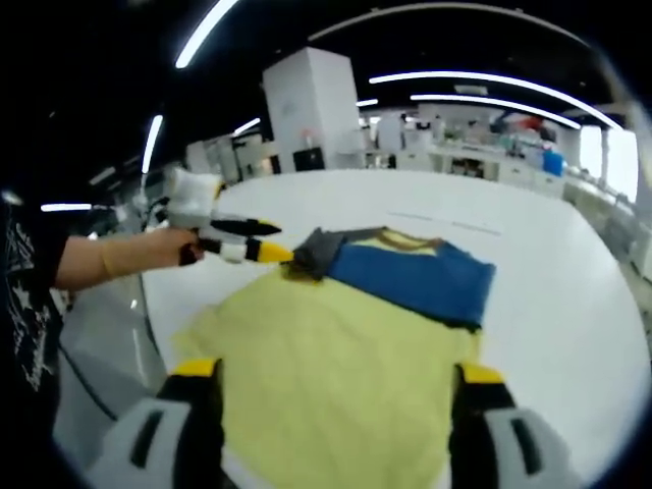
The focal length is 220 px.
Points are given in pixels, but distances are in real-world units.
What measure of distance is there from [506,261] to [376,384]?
31.4 centimetres

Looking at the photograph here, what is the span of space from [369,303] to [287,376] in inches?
5.43

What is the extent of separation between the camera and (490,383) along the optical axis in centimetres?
6.6

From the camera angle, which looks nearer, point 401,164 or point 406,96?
point 401,164

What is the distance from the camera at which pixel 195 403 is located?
5.9cm

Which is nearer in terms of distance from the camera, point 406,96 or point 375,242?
point 375,242

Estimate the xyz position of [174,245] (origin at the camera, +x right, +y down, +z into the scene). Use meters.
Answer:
(-0.211, -0.028, 0.227)

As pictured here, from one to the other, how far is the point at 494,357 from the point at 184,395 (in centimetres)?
26.3

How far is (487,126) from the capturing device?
3.956 meters

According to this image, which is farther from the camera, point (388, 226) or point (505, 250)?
point (388, 226)

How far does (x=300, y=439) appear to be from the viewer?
0.465ft

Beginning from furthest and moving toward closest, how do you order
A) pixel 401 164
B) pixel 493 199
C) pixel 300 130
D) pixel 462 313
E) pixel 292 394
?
pixel 300 130, pixel 401 164, pixel 493 199, pixel 462 313, pixel 292 394

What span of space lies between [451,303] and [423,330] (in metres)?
0.056

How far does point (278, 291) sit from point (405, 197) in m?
0.508

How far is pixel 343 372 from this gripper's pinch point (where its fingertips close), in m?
0.087

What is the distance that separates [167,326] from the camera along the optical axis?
0.289 meters

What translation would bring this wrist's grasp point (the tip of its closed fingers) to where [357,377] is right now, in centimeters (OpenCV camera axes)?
(1.1, 5.4, 6.2)

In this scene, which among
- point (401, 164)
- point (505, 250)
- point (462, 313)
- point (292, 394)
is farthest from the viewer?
point (401, 164)

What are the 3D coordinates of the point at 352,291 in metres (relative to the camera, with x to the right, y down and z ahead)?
(0.026, 0.037, 0.299)

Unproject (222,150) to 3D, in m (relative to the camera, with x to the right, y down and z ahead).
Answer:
(-3.103, -3.216, 4.747)

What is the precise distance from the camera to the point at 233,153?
5009 millimetres

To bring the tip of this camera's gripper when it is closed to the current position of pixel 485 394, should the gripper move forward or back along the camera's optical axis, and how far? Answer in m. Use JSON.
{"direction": "back", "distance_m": 0.068}

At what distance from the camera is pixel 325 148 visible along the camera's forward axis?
100.30 inches

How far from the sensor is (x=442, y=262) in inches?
12.31

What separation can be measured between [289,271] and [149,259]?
23.3 centimetres

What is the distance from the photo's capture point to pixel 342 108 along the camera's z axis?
2548mm

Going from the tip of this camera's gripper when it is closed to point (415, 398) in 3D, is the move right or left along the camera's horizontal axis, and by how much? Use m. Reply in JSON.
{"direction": "right", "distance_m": 0.062}
